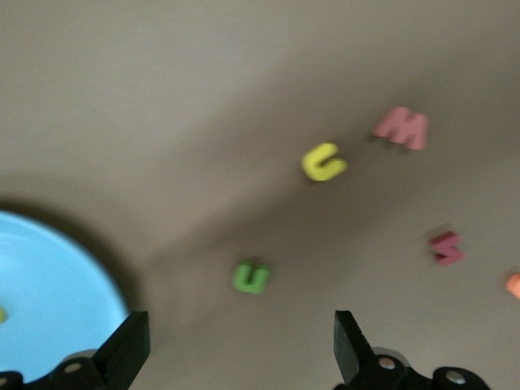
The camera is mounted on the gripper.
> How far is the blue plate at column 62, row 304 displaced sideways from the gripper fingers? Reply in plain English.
14.7 centimetres left to line up with the blue plate at column 62, row 304.
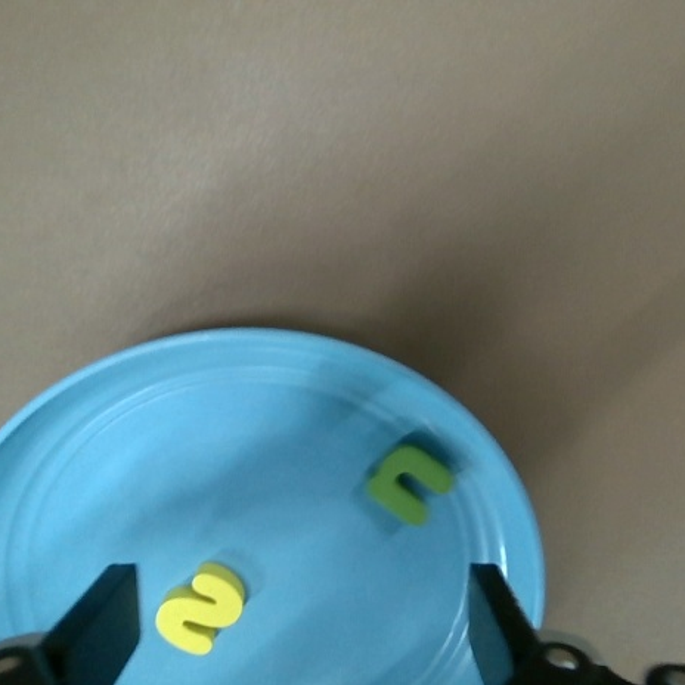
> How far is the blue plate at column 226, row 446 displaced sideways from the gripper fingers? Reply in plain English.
2.8 centimetres left to line up with the blue plate at column 226, row 446.
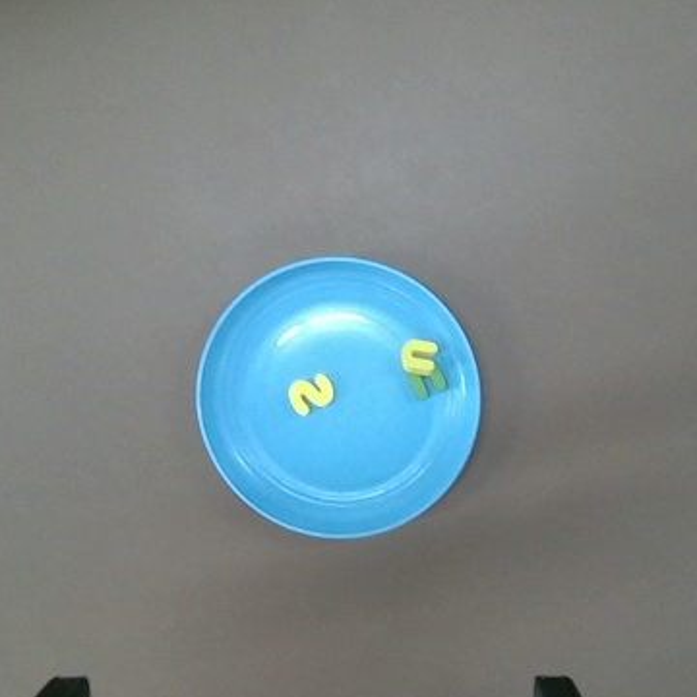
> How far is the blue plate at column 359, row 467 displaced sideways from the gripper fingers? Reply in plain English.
0.7 centimetres right to line up with the blue plate at column 359, row 467.
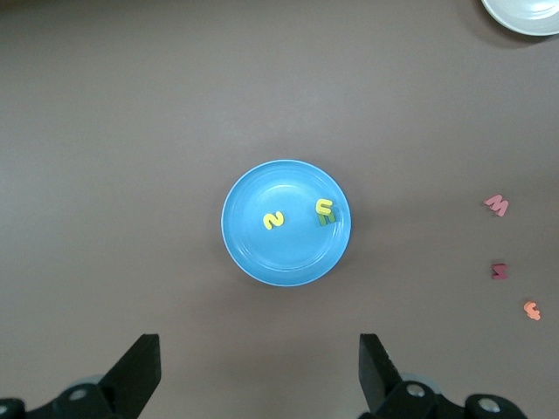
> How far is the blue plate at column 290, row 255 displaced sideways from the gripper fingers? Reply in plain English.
2.3 centimetres right to line up with the blue plate at column 290, row 255.
